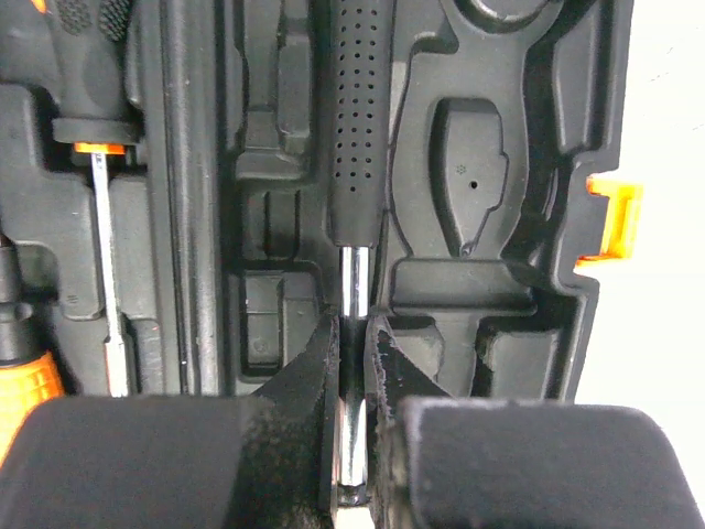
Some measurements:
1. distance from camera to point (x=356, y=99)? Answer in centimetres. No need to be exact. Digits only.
13
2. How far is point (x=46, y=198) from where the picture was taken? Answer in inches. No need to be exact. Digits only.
6
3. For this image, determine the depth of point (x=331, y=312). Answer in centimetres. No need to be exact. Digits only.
14
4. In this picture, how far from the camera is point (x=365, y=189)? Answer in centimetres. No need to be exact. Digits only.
13
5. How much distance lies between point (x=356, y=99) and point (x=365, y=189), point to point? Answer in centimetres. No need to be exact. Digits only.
3
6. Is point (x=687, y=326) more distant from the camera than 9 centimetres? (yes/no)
yes
